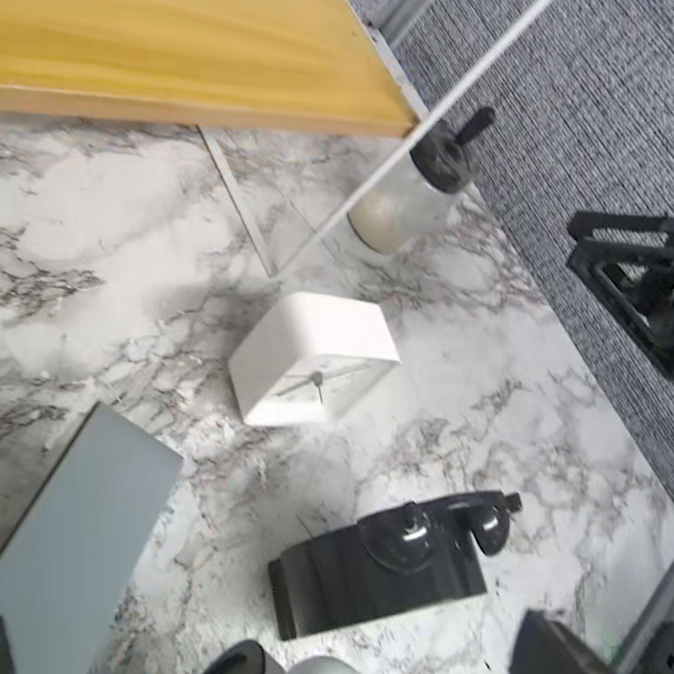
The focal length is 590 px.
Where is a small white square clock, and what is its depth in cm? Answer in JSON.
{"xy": [314, 357], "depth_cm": 33.0}
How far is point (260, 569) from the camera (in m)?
0.343
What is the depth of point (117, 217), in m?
0.402
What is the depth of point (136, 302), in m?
0.380
